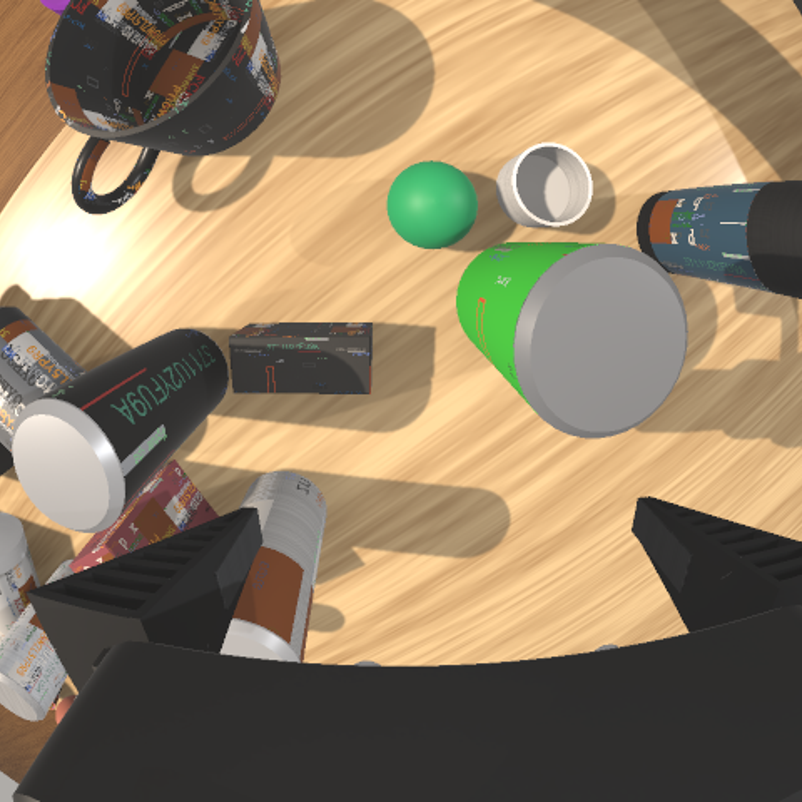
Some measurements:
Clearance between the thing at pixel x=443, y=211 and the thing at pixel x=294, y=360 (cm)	5 centimetres
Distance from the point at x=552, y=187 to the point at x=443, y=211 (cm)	8 centimetres
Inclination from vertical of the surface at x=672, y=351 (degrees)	90°
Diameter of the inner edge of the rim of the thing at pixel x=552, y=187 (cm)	4 centimetres
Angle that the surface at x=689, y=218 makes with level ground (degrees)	90°
